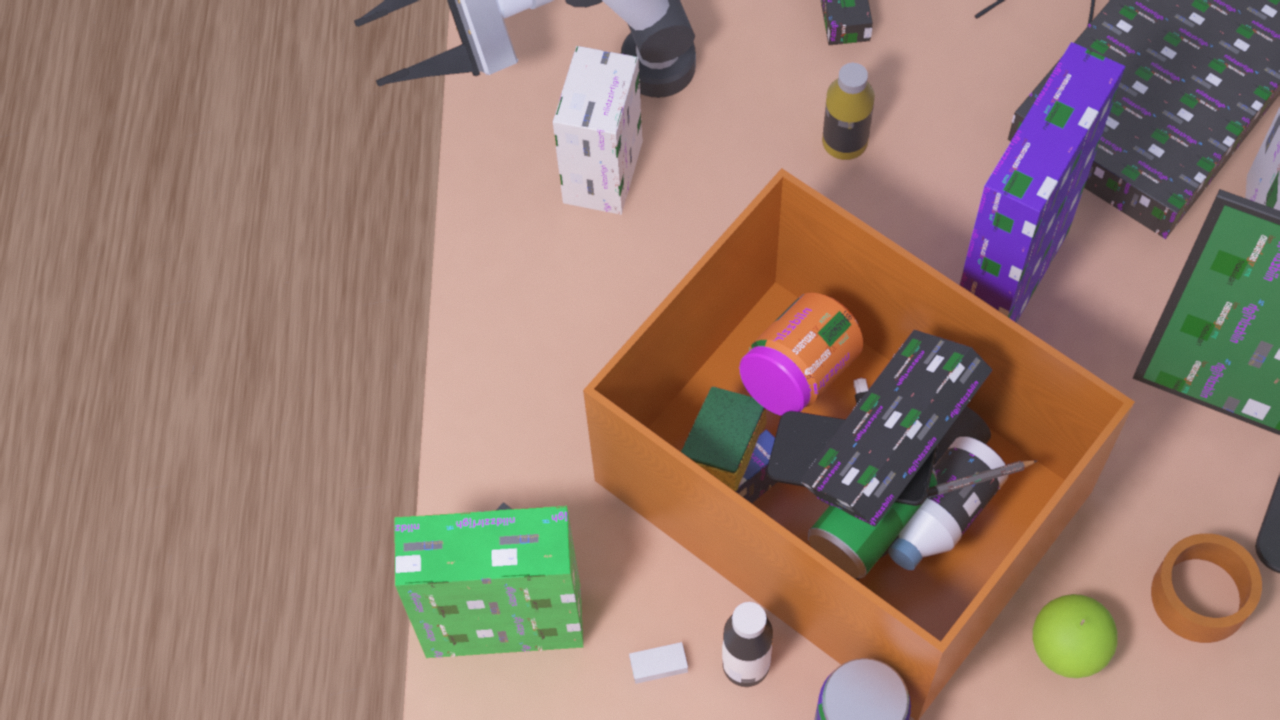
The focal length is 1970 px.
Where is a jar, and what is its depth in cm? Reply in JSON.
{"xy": [801, 353], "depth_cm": 186.5}
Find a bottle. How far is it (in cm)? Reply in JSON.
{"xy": [747, 645], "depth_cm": 180.4}
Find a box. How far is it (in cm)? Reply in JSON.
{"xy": [598, 129], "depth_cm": 199.1}
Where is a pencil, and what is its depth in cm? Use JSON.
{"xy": [978, 478], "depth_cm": 185.1}
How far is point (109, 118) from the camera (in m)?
3.113
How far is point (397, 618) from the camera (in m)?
2.742
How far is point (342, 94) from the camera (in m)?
3.120
